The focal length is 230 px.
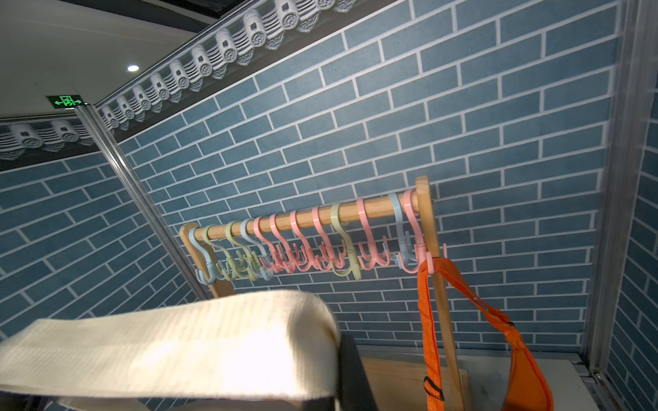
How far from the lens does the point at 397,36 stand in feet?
1.443

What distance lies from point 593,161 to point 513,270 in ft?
0.860

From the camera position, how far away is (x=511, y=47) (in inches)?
15.54

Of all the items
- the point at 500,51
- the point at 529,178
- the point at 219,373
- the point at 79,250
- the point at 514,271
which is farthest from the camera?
the point at 79,250

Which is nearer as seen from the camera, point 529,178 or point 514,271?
point 529,178

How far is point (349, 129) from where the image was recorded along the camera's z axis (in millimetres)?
542

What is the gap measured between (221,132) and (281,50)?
0.253 m

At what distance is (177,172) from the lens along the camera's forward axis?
713 millimetres

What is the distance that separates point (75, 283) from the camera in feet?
2.022

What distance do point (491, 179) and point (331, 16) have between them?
456mm

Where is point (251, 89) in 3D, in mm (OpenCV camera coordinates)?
(-192, -275, 550)

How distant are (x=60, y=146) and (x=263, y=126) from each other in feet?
1.879

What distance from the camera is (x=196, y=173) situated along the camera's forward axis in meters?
0.694

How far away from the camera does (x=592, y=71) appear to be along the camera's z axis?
0.375 m

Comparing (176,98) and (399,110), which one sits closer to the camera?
(399,110)

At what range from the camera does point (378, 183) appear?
57.6 centimetres

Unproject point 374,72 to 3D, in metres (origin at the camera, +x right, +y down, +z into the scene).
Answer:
(0.088, -0.271, 0.477)

